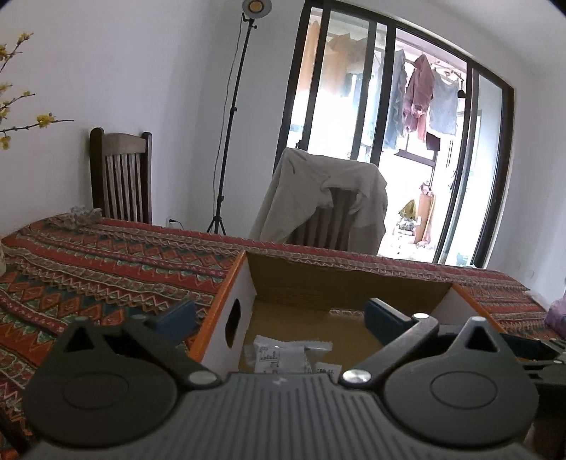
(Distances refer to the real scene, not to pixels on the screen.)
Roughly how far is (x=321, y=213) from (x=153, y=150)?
32.85 inches

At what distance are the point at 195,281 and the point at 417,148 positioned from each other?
3904 millimetres

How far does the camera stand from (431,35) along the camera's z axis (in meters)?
1.562

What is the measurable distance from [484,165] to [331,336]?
2976 millimetres

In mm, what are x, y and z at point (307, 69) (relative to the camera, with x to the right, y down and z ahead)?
(205, -1265, 1728)

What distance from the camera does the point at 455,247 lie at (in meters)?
2.374

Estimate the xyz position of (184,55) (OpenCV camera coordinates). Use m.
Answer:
(-0.513, -0.953, 1.094)

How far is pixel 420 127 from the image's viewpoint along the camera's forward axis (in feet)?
9.142

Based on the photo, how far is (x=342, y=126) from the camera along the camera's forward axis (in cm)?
194.0

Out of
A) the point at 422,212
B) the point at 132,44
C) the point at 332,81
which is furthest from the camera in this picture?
the point at 422,212

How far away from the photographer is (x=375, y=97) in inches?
72.51

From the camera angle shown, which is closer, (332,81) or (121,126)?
(121,126)

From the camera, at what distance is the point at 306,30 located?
158.3 cm

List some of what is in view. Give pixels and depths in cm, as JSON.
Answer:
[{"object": "beige jacket", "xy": [318, 197], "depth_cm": 112.6}, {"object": "box", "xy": [339, 279], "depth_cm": 35.3}, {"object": "counter", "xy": [105, 262], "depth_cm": 37.1}, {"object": "white packet", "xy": [279, 356], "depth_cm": 18.2}]

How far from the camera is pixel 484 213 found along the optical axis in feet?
7.152

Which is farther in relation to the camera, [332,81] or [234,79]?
[332,81]

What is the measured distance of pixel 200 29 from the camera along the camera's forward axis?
1.163m

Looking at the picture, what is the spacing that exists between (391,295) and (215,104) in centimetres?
171.6
